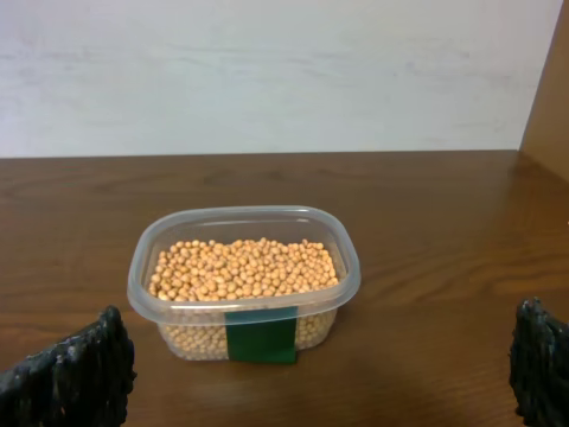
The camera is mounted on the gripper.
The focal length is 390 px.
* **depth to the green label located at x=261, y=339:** 10.2 inches
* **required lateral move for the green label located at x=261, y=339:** Left
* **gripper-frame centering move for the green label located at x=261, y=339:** Left: 1.4 inches, down: 4.5 inches
